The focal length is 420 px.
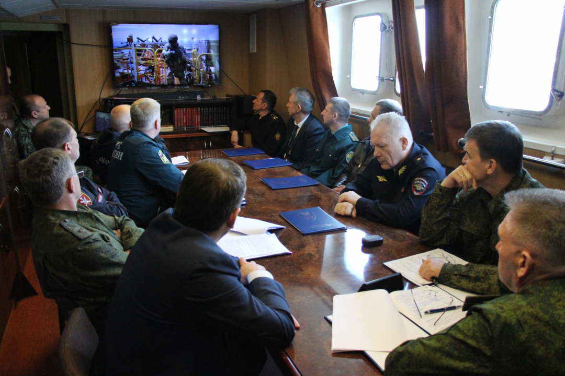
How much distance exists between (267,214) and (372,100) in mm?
2589

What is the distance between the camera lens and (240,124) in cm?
546

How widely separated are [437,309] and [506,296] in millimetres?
416

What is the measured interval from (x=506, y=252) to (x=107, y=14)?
5.53 m

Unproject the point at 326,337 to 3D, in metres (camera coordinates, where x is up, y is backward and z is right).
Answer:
(-0.47, -1.33, 0.14)

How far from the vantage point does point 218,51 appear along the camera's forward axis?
5.78 meters

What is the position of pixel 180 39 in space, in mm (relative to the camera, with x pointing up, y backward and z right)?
(1960, -5512, -1340)

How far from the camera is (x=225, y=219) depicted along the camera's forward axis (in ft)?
4.34

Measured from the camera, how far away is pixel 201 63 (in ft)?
18.7

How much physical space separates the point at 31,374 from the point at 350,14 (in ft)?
14.2

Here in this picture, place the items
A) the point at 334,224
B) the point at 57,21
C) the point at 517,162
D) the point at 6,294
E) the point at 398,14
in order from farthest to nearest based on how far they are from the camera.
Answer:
the point at 57,21
the point at 398,14
the point at 6,294
the point at 334,224
the point at 517,162

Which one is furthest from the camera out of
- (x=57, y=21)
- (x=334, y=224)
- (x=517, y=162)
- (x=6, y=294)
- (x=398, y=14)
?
(x=57, y=21)

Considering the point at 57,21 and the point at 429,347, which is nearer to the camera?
the point at 429,347

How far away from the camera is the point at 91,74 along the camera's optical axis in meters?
5.37

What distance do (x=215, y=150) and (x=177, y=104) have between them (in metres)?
1.73

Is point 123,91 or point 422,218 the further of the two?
point 123,91

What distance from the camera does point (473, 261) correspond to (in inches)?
77.3

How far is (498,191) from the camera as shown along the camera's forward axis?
1.87 meters

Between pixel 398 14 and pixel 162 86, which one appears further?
pixel 162 86

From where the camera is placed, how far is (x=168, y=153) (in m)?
3.23

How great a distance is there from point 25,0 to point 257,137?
2.67m

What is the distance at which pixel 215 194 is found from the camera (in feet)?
4.17

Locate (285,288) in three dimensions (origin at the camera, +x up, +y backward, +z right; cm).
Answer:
(-39, -160, 1)
